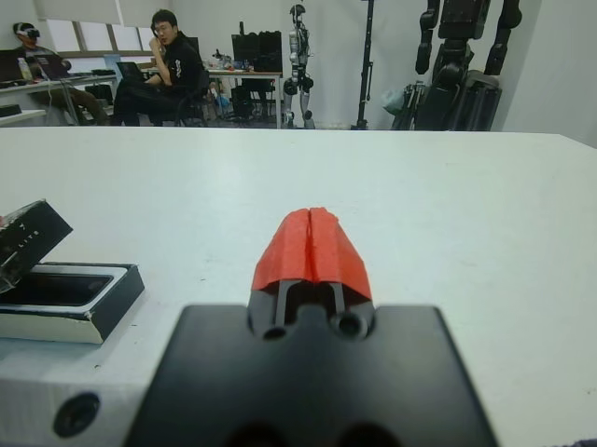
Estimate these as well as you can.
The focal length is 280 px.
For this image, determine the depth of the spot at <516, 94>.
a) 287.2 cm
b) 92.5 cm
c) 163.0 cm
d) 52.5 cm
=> c)
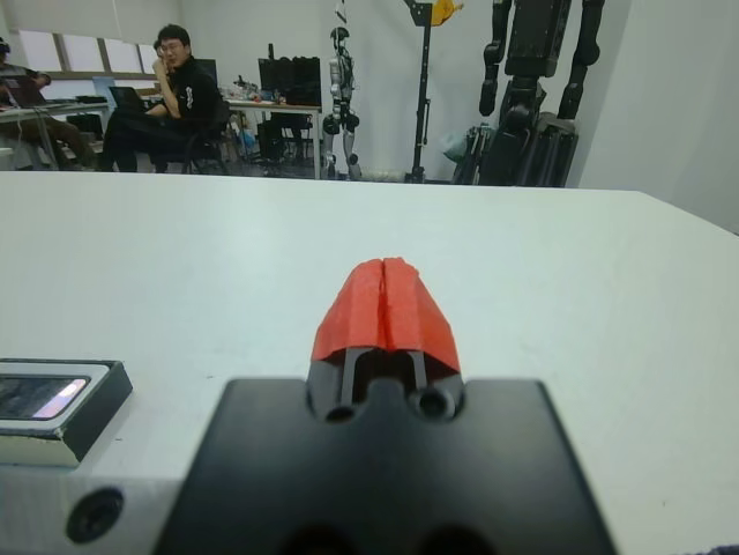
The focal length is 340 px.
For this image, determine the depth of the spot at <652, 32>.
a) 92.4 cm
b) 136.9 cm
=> b)
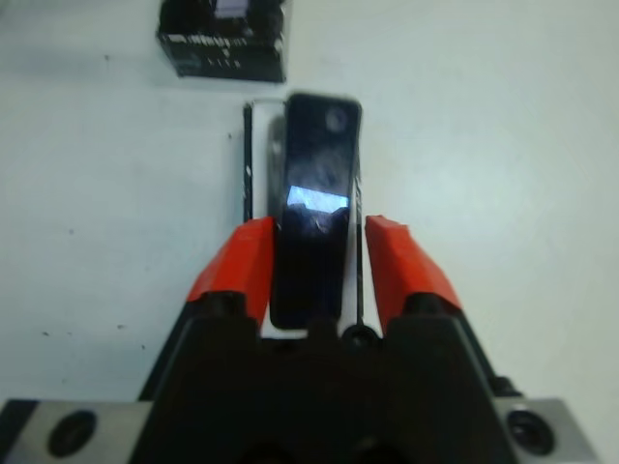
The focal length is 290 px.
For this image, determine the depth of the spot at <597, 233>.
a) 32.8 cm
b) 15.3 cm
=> b)
